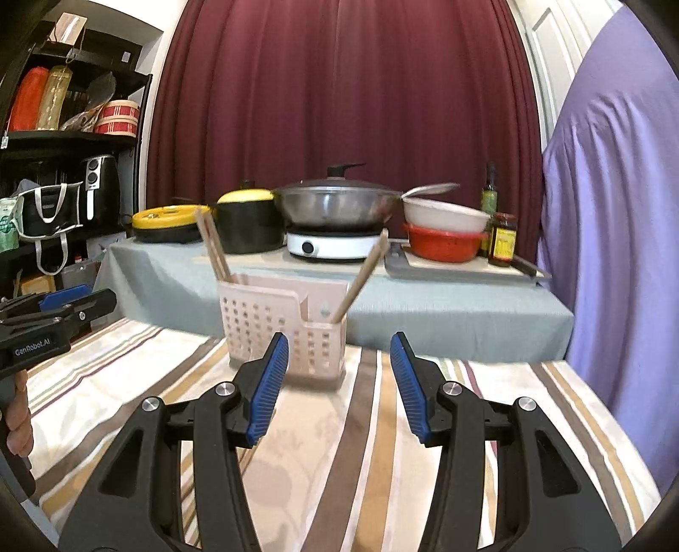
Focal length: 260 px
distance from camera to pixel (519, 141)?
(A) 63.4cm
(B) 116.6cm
(A) 63.4cm
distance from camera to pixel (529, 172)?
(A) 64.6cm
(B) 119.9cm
(A) 64.6cm
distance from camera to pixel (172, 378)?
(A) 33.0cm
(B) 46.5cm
(A) 33.0cm
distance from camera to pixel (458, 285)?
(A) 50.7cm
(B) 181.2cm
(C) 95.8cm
(A) 50.7cm
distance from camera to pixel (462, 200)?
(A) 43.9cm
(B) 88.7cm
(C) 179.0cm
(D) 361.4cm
(B) 88.7cm
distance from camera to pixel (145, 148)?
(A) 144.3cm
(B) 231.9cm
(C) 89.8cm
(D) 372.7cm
(C) 89.8cm
